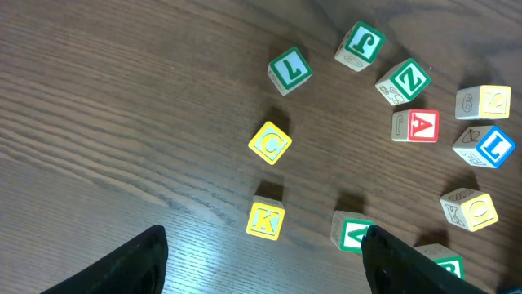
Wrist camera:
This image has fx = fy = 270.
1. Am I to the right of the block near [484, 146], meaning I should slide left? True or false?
false
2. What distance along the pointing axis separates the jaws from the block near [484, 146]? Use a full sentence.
The fingertips would come level with the block near [484, 146] after a forward move of 15.4 cm.
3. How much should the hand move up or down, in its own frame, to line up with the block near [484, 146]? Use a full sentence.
The up/down move of the end effector in its own frame that lines it up with the block near [484, 146] is 3.7 cm down.
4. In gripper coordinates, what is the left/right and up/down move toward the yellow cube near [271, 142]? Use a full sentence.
The alignment correction needed for the yellow cube near [271, 142] in the gripper frame is 0.8 cm right and 3.0 cm down.
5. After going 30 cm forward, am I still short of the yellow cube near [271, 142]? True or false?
false
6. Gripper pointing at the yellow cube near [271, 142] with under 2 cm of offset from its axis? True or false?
false
